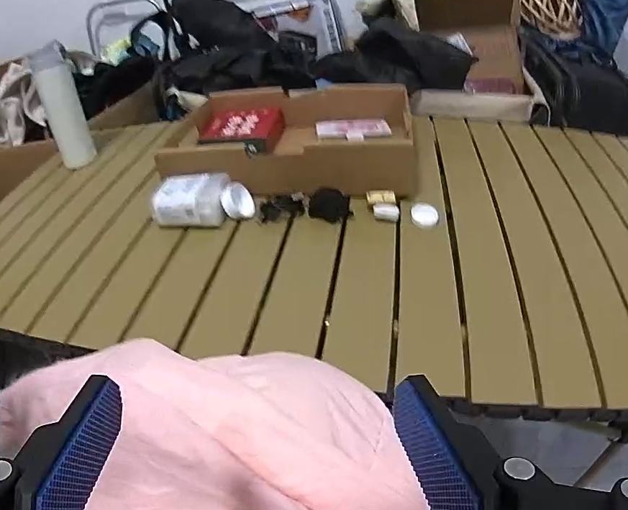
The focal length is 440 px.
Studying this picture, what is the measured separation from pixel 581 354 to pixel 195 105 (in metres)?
0.817

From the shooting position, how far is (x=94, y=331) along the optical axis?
37.6 cm

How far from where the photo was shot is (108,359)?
25.5 centimetres

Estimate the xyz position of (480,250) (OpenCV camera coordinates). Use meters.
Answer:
(0.169, -0.005, 0.426)

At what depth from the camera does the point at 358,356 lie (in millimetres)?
339

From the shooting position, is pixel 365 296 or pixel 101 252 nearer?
pixel 365 296

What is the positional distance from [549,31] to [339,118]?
26.84 inches

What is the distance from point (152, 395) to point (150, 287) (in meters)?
0.224

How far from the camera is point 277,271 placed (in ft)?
1.387

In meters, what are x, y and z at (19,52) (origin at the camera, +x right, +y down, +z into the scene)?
(-1.049, -0.761, 1.232)

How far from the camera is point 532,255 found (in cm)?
41.4

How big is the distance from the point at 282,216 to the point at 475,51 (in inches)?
22.93

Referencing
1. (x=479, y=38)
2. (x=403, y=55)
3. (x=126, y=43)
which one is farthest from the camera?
(x=126, y=43)

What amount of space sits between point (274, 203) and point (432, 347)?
24.4cm

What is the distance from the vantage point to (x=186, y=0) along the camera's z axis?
912 mm

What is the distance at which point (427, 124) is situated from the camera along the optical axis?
0.670 m

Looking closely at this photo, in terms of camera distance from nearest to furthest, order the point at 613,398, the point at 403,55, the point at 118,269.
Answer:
the point at 613,398
the point at 118,269
the point at 403,55

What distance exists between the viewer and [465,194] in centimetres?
50.5

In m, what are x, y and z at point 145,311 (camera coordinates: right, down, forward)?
(-0.157, 0.053, 0.393)

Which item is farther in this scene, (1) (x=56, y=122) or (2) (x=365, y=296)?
(1) (x=56, y=122)

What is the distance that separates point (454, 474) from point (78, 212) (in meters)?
0.598

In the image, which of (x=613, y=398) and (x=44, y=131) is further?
(x=44, y=131)

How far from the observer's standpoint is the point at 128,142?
2.394 ft
